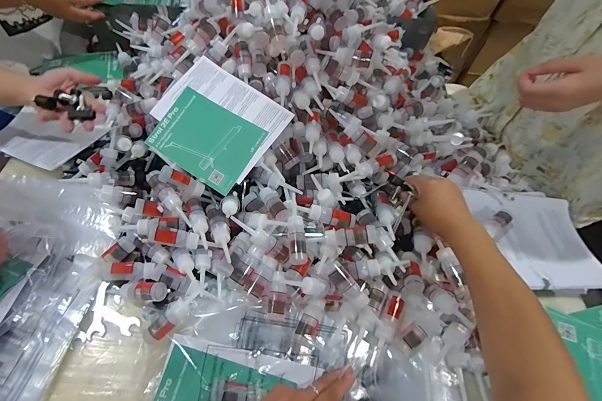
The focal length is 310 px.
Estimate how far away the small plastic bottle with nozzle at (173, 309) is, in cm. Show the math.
Opposite edges: (202, 283), (152, 338)
Physical size ≈ 10.3 cm
Size in the image = √((202 - 152)² + (338 - 283)²) = 74 px
Depth = focal length · physical size / size in the image = 310 · 10.3 / 74 = 43.1 cm
